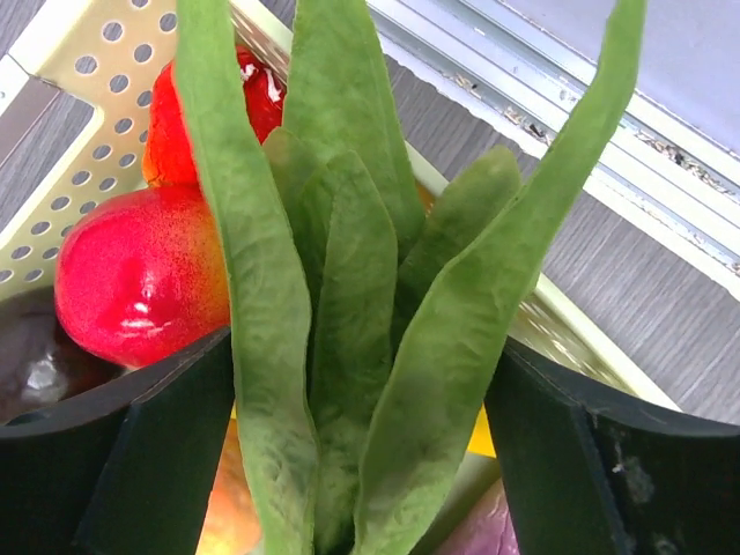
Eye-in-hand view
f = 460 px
Suppose you drive the end effector forward by 3 centimetres. Would you still come up short of the red fruit at column 139, row 278? (yes/no)
Answer:
no
Distance, please: fingertips to the leafy vegetable at column 346, row 289. No need to be exact.
Answer:
Close to 4 centimetres.
How much lateral travel brings the tool tip in line with the red fruit at column 139, row 278? No need to be exact.
Answer:
Close to 8 centimetres to the left.
